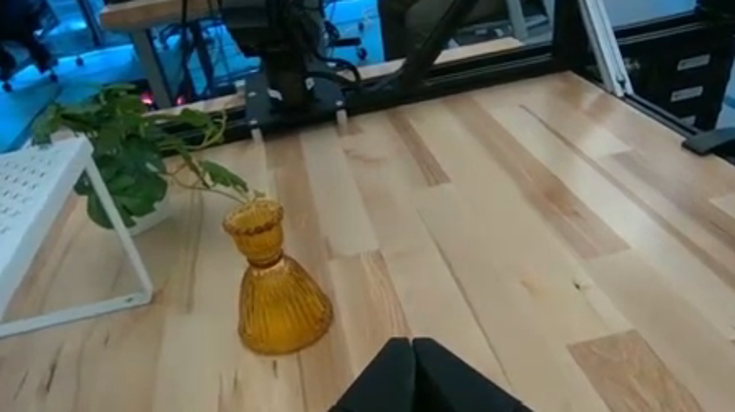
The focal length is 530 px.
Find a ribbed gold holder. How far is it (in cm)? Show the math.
Pixel: (284, 301)
Edge pixels: (231, 213), (300, 349)
Size in pixels = sqrt((300 - 231)**2 + (349 - 213)**2) = 153 px
Physical size ~ 10.4 cm
Depth = focal length * physical size / size in pixels = 530 * 10.4 / 153 = 36.0 cm
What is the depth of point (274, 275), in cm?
36.4
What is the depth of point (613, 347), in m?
0.332
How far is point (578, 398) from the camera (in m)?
0.307
